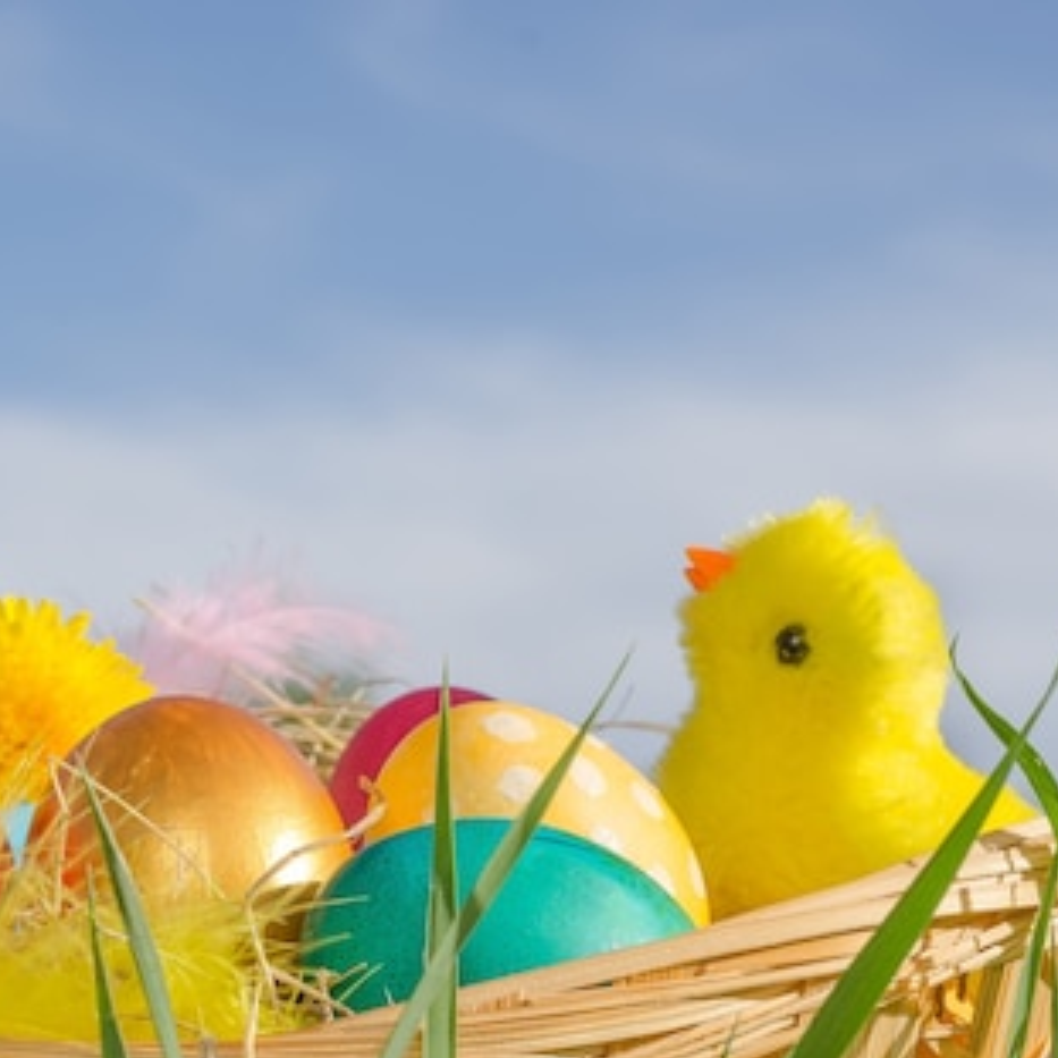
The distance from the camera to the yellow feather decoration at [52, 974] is 44 centimeters.
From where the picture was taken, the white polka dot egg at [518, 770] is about 54 centimeters away.
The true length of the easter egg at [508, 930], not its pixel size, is 5 centimeters.
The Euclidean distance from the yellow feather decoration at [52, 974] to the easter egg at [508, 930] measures 8 centimeters.
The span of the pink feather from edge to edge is 3 centimeters.
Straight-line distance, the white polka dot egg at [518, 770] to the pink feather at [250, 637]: 15 centimeters.
